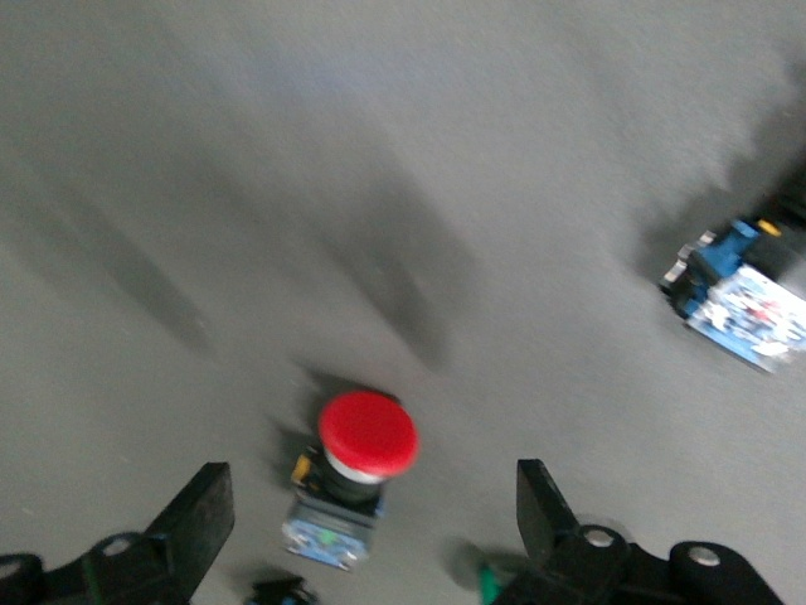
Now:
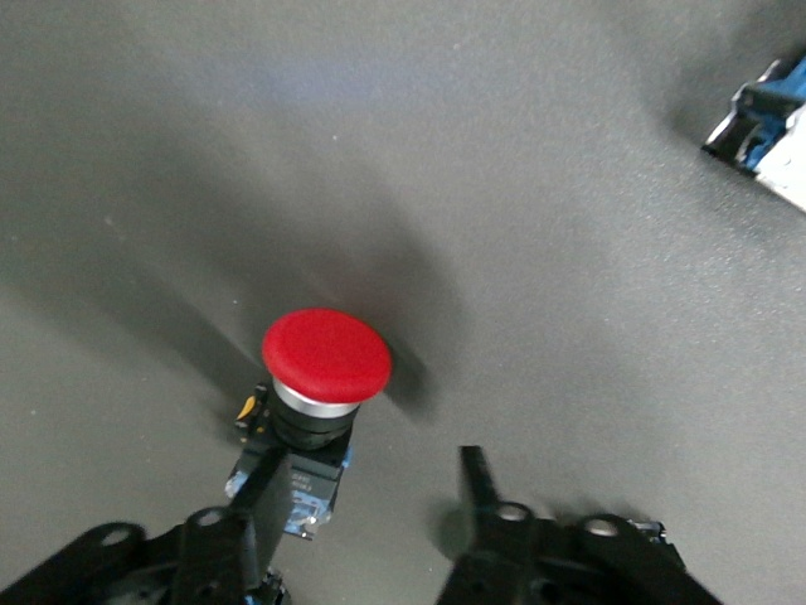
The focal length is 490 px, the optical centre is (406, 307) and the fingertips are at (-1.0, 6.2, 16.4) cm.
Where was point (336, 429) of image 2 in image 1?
[374, 491]
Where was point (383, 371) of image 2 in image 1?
[412, 444]
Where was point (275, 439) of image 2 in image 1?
[325, 494]
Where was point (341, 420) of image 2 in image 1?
[379, 482]
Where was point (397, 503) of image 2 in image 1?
[419, 539]
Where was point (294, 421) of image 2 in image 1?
[341, 483]
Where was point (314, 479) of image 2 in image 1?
[354, 526]
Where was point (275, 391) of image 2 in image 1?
[326, 458]
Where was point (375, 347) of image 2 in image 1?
[406, 428]
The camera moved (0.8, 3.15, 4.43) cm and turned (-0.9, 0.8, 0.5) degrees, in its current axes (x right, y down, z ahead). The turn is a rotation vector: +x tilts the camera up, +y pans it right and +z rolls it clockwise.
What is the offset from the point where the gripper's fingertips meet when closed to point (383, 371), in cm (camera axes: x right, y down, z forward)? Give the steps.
In image 1: (412, 444)
Lens distortion: small
Corrected for the turn = (412, 444) rotated by (0.9, -0.8, -0.5) degrees = (406, 436)
Disparity in y = 436 − 371 = 65 px
Pixels from centre = 436 − 307 = 129 px
Depth = (focal length × move down − pixels from centre × move ahead) / disparity = (490 × 3.15 − 129 × 4.43) / 65 = (1543.5 − 571.47) / 65 = 972.03 / 65 = 15.0 cm
Right of the camera = (x − centre x) × depth / focal length = (383 − 406) × 15.0 / 490 = -0.7 cm
Down from the camera = (y − centre y) × depth / focal length = (371 − 307) × 15.0 / 490 = 2.0 cm
From the fingertips = (right, down, depth) − fingertips = (-0.7, 2.0, 15.0) − (-1.0, 6.2, 16.4) = (0.3, -4.2, -1.4) cm
Between the fingers? no
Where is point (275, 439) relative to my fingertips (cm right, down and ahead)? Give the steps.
In image 1: (325, 494)
Lens distortion: small
Corrected for the turn = (325, 494) rotated by (0.9, -0.8, -0.5) degrees = (320, 486)
Disparity in y = 486 − 439 = 47 px
Pixels from centre = 486 − 307 = 179 px
Depth = (focal length × move down − pixels from centre × move ahead) / disparity = (490 × 3.15 − 179 × 4.43) / 47 = (1543.5 − 792.97) / 47 = 750.53 / 47 = 16.0 cm
Right of the camera = (x − centre x) × depth / focal length = (275 − 406) × 16.0 / 490 = -4.3 cm
Down from the camera = (y − centre y) × depth / focal length = (439 − 307) × 16.0 / 490 = 4.3 cm
From the fingertips = (right, down, depth) − fingertips = (-4.3, 4.3, 16.0) − (-1.0, 6.2, 16.4) = (-3.3, -1.9, -0.4) cm
Between the fingers? no
